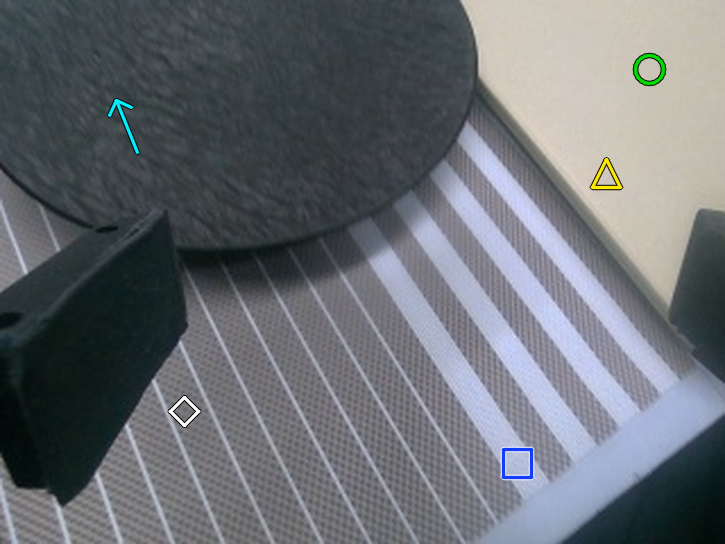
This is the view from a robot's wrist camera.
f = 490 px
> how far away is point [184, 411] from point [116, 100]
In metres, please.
0.132 m
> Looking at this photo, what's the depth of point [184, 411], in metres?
0.170 m
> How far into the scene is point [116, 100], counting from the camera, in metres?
0.211 m
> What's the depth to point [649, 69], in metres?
0.245 m
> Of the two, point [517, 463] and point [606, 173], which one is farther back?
point [606, 173]
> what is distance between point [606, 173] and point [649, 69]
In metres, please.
0.078 m
